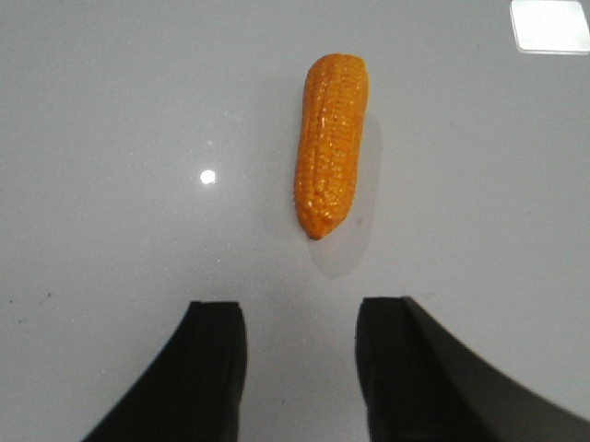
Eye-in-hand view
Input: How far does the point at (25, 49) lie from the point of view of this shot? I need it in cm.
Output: 38.0 cm
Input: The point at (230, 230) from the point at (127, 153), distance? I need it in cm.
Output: 10.0 cm
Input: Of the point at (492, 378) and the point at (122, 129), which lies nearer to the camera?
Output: The point at (492, 378)
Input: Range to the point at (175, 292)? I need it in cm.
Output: 28.1 cm
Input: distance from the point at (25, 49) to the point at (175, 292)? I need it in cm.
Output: 25.8 cm
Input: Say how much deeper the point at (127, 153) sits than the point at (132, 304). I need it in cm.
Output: 5.1 cm
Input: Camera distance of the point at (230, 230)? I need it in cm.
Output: 29.9 cm
